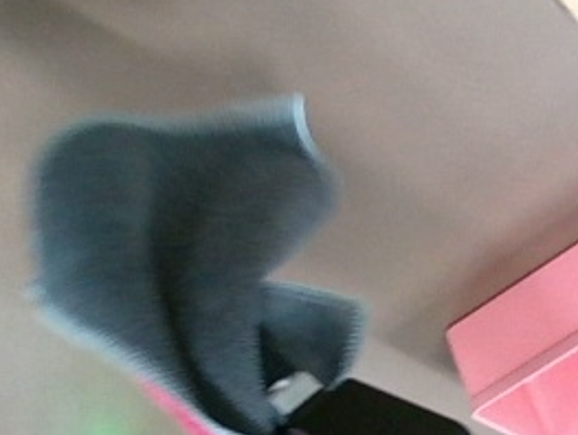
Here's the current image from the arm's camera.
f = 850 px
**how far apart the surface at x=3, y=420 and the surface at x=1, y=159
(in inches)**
11.9 in

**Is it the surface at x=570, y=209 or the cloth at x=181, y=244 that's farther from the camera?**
The surface at x=570, y=209

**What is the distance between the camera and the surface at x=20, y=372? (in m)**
0.716 m

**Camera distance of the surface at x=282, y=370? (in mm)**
418 mm

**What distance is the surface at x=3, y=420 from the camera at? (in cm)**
75.9 cm

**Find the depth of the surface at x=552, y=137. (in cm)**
69.3 cm

